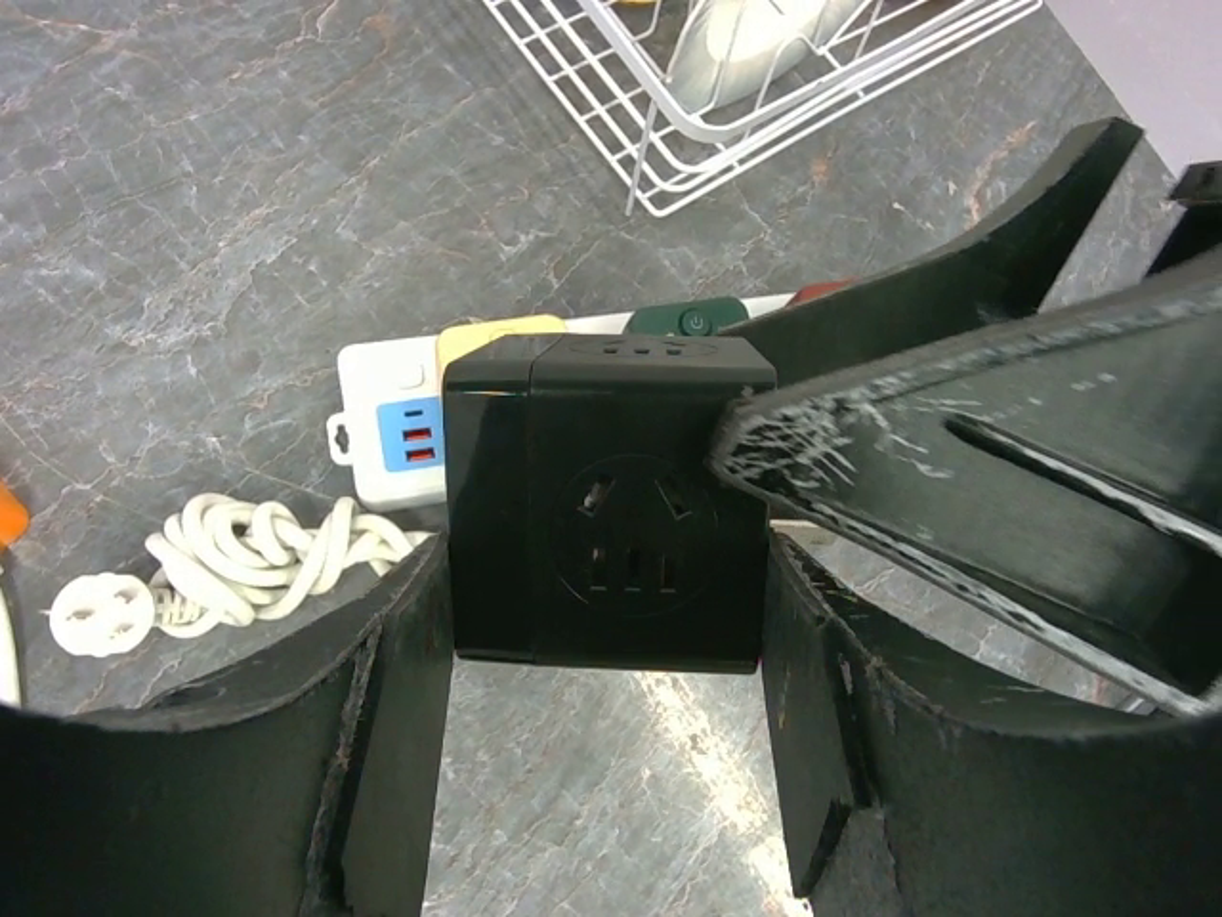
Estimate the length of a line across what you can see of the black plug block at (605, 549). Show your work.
Actual size ≈ 6.3 cm
Endpoints: (603, 665), (610, 336)
Apparent size = √((610 - 603)² + (665 - 336)²) = 329 px
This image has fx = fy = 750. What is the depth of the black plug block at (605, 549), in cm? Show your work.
Depth = focal length × actual size / apparent size = 750 × 6.3 / 329 = 14.4 cm
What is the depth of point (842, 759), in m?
0.088
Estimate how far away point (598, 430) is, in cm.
12.8
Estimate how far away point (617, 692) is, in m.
0.372
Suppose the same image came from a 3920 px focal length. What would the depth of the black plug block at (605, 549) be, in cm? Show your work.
Depth = focal length × actual size / apparent size = 3920 × 6.3 / 329 = 75.1 cm
